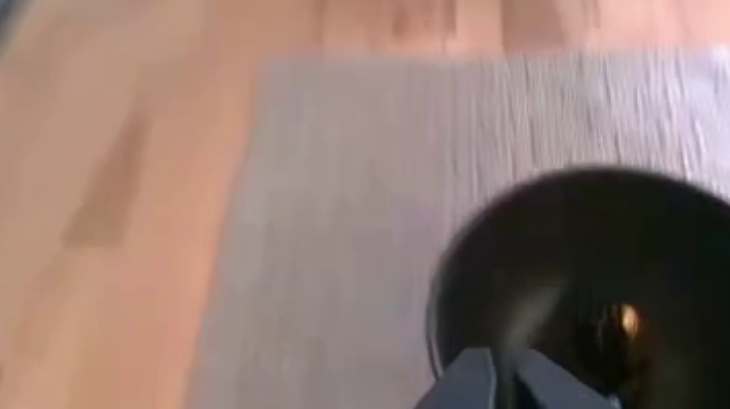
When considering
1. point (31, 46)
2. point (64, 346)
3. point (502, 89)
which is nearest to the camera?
point (64, 346)

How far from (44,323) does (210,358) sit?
0.292 feet

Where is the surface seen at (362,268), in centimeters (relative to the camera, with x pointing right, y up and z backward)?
(0.0, -3.4, -35.1)

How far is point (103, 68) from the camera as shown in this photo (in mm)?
471

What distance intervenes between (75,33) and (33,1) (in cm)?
5.5

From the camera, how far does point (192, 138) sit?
423 mm

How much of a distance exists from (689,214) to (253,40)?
31.5 centimetres

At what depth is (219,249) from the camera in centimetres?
36.9

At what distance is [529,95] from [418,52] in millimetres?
82

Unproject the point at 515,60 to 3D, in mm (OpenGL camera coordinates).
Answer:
(99, 93, -436)

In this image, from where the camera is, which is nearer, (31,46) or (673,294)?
(673,294)

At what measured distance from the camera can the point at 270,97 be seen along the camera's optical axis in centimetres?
43.9

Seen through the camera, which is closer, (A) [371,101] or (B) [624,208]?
(B) [624,208]

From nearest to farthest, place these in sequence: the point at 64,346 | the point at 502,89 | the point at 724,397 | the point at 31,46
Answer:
the point at 724,397, the point at 64,346, the point at 502,89, the point at 31,46

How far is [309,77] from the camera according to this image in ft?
1.463

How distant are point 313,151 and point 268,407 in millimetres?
161

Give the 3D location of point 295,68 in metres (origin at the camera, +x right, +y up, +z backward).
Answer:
(-0.044, 0.088, -0.453)

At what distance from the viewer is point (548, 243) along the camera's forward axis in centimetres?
29.3

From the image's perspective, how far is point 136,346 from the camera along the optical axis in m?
0.333

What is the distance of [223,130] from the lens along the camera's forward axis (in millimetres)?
425

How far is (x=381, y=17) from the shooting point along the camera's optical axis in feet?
1.558

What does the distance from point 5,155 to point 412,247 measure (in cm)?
25.7

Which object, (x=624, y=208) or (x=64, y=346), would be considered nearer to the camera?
(x=624, y=208)
